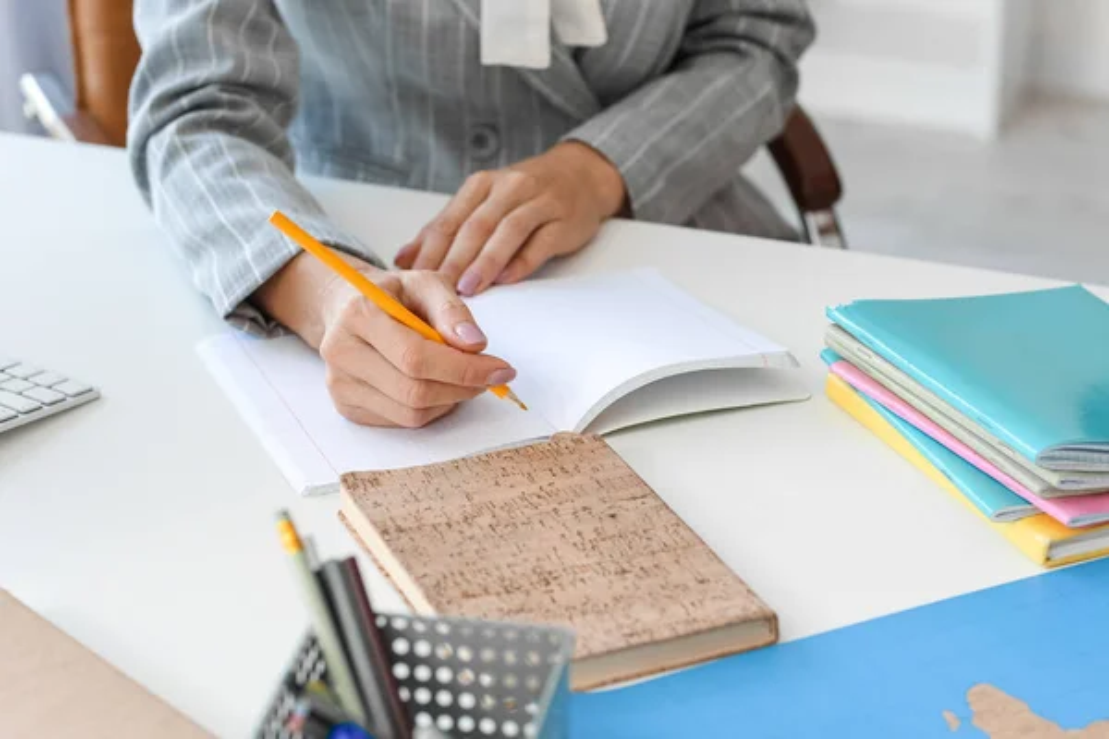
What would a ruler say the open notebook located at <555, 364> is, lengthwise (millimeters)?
284 millimeters
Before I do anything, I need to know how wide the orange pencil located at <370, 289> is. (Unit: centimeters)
0.7 centimeters
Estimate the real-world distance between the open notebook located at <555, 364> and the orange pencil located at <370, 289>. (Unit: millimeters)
105 millimeters
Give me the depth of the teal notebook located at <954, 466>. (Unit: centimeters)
108.8 centimeters
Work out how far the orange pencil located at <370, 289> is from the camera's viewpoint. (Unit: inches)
45.8 inches
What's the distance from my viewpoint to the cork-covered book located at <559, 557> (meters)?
1.004 meters
